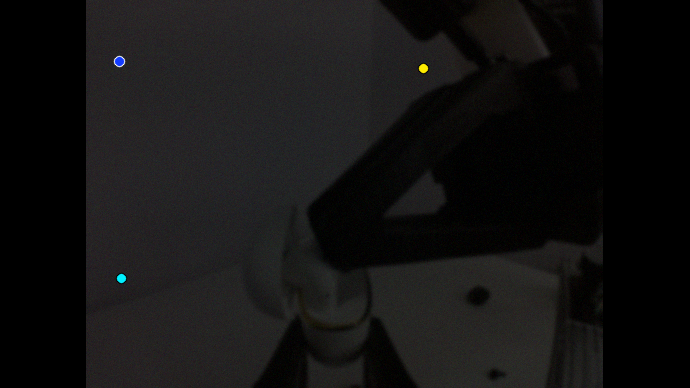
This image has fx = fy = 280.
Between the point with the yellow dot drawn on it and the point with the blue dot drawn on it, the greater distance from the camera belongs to the point with the yellow dot drawn on it.
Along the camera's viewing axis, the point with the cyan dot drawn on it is 0.447 metres out.
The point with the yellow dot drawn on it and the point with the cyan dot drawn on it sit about 1.009 metres from each other.
